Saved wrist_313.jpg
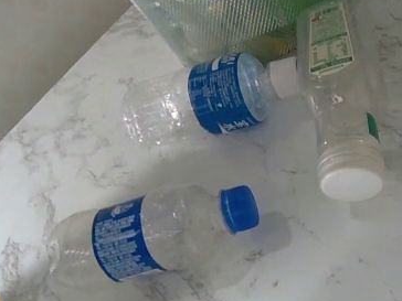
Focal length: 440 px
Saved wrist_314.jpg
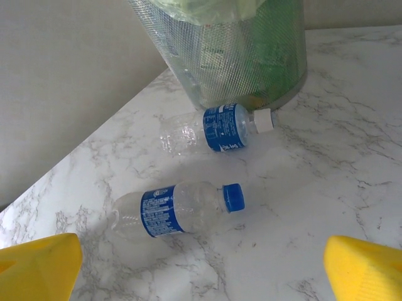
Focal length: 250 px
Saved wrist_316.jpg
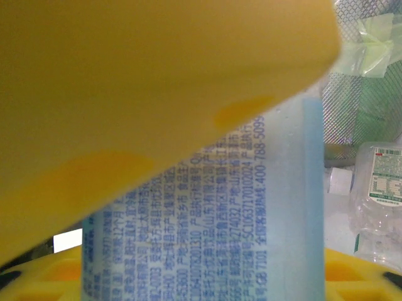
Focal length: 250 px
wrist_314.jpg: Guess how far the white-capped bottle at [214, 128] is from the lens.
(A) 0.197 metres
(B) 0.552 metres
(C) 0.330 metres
(C)

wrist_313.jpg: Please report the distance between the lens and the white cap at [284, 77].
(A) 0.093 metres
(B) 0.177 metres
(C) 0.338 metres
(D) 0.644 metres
(C)

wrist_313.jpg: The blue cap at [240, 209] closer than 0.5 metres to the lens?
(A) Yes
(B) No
(A)

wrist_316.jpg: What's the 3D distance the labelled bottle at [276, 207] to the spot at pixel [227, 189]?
0.012 metres

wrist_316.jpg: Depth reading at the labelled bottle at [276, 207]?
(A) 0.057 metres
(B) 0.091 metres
(A)

